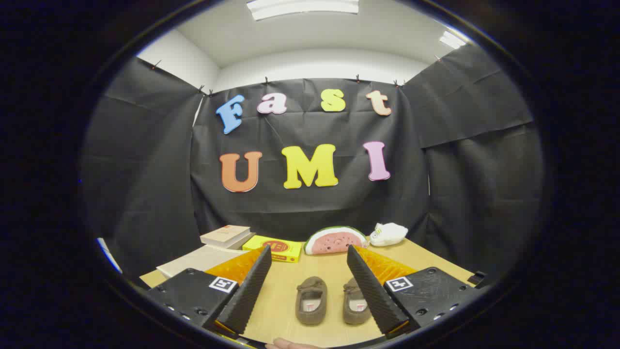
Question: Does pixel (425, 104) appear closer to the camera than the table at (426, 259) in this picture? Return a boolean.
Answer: false

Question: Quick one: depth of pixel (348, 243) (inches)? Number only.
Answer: 25.8

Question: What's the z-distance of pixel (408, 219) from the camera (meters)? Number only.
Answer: 0.943

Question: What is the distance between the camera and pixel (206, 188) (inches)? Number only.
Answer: 36.9

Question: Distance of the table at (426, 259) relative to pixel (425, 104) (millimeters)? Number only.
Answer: 1214

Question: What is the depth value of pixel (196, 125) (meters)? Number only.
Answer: 0.990

